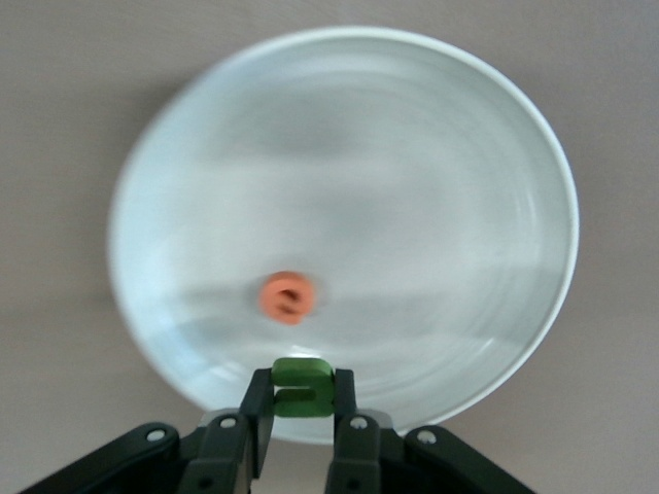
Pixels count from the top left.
the point at (15,373) or the point at (169,249) farther away: the point at (15,373)
nearer item, the point at (206,363) vs the beige plate @ (413,153): the beige plate @ (413,153)
the point at (378,114) compared to the point at (99,475), nearer: the point at (99,475)
the point at (469,150) distance from lens: 16.8 cm
